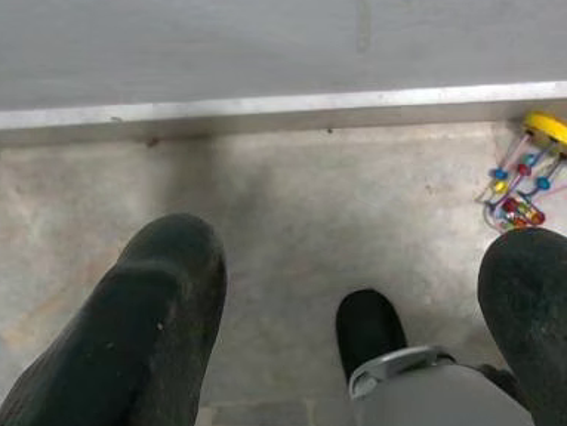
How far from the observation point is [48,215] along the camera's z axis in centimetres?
69.8

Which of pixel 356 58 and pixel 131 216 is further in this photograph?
pixel 131 216

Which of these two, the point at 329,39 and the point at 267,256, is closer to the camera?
the point at 329,39

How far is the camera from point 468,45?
45.0 cm

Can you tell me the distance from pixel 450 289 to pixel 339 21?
0.356 meters

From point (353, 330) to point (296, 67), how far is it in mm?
288

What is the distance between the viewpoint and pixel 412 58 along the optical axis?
47.6 cm

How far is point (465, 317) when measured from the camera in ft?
2.111

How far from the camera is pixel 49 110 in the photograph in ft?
1.990

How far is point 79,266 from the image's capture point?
27.16 inches

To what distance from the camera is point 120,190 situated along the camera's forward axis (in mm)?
692

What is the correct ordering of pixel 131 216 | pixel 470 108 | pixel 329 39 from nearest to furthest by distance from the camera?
pixel 329 39 < pixel 470 108 < pixel 131 216

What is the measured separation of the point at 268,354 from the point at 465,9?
1.371 feet

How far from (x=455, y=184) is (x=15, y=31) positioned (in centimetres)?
45.2

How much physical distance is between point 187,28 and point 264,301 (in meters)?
0.344

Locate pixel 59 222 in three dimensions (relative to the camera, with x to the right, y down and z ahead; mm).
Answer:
(-254, 11, 696)

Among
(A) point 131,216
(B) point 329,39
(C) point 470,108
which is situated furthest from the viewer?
(A) point 131,216

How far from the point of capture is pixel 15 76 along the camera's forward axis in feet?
1.618

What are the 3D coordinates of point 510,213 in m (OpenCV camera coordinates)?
(0.244, 0.001, 0.638)

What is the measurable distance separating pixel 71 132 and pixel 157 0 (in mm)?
322

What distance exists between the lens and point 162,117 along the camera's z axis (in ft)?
1.990

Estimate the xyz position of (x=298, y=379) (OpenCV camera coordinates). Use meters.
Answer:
(0.016, 0.179, 0.653)
